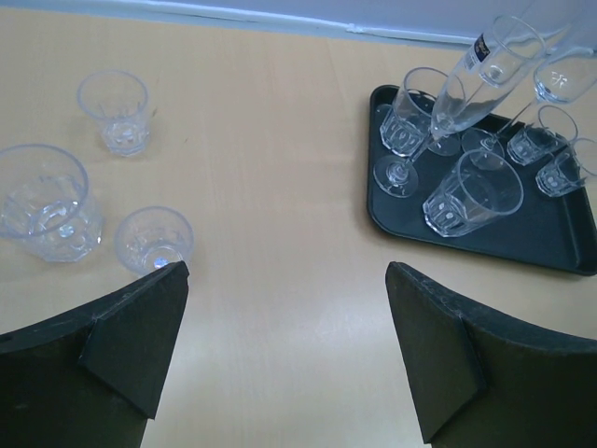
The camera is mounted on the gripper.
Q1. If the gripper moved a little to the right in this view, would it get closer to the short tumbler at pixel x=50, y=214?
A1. no

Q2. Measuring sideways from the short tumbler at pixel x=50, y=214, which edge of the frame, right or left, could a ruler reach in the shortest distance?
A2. left

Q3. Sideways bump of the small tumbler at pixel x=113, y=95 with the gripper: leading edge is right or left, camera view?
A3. left

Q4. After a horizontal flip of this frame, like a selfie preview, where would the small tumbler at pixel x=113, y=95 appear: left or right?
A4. right

